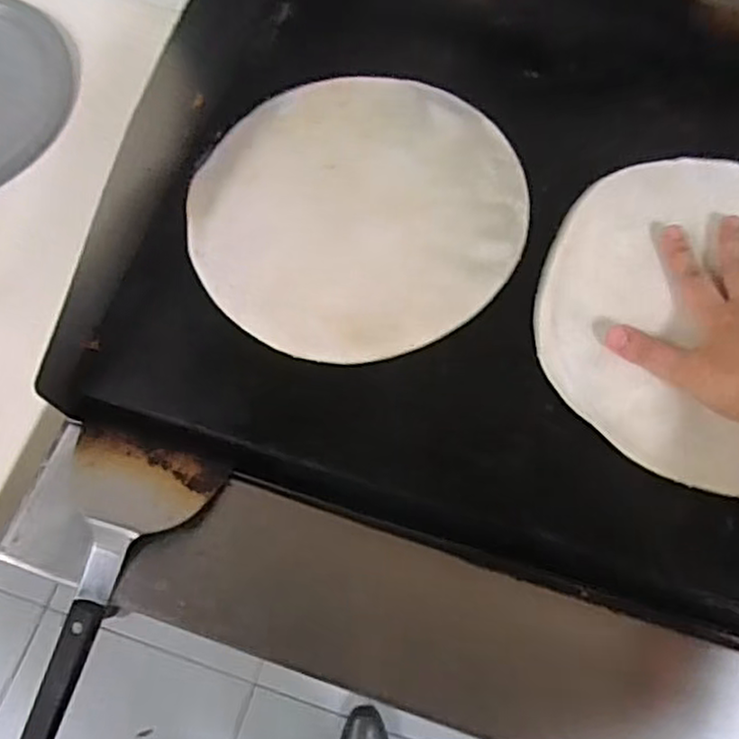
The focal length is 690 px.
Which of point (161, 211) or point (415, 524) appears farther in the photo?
point (161, 211)

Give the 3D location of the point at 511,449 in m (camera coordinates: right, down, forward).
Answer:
(0.092, 0.052, 0.446)

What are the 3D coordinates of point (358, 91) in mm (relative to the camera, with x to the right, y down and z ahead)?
(-9, -232, 574)

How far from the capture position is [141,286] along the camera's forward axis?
49.7 cm

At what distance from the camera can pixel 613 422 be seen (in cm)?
45.2

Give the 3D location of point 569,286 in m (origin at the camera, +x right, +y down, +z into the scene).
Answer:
(0.142, -0.059, 0.491)

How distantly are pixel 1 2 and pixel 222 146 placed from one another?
0.47m

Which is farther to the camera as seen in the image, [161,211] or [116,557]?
[161,211]

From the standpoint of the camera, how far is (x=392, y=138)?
55.1cm

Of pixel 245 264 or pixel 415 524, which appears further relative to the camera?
pixel 245 264

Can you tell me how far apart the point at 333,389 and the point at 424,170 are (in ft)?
0.64

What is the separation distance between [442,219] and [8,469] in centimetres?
42.9

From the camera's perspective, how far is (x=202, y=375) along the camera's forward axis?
47.6cm

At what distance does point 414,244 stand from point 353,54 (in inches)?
8.71

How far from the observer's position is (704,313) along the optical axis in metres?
0.46

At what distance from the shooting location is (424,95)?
1.872 ft

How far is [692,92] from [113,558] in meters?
0.59

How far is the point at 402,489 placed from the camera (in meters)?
0.44

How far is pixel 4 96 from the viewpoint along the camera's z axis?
2.523 ft

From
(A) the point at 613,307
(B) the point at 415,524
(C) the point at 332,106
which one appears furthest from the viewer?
(C) the point at 332,106

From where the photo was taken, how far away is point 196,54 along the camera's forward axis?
51.5 centimetres

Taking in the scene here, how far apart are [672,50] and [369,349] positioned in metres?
0.38

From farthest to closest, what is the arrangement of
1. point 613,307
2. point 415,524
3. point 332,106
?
point 332,106 → point 613,307 → point 415,524
